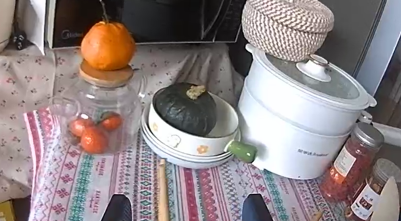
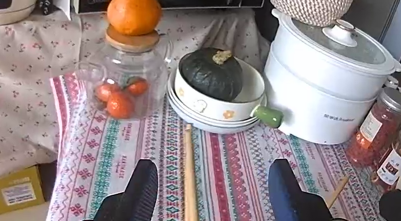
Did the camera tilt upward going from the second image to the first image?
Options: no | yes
yes
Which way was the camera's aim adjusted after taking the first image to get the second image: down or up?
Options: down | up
down
